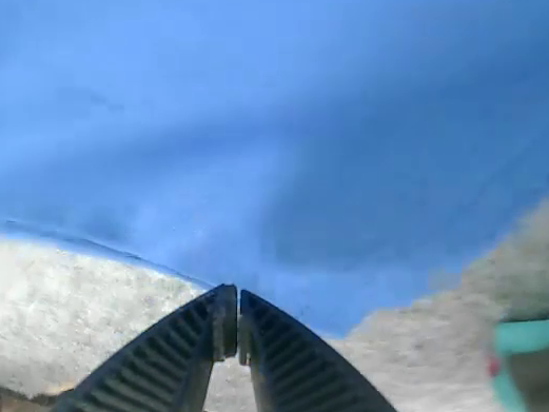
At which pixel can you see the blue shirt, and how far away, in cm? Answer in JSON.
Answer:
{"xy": [239, 117], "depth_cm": 13.4}

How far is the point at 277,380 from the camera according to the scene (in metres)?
0.098

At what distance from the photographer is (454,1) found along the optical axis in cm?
11.6

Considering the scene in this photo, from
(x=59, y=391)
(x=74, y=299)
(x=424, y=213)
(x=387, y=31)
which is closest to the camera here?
(x=387, y=31)

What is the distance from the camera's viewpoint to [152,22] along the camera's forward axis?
12.7 cm

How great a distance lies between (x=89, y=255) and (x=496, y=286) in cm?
15.2

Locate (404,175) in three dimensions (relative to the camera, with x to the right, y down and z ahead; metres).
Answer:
(0.038, -0.009, 0.140)

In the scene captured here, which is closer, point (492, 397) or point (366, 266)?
point (366, 266)

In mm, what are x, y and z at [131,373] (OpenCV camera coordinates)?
(-29, 34, 95)

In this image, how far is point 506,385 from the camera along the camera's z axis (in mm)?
165

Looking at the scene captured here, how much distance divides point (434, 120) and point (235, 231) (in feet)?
0.228

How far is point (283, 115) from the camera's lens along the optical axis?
137 mm

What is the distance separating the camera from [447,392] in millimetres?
212

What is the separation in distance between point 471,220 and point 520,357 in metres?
0.045

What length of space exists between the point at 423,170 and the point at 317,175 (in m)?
0.031

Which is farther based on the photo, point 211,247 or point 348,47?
point 211,247

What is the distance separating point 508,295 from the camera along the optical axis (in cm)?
17.1

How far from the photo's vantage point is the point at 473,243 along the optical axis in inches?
6.21
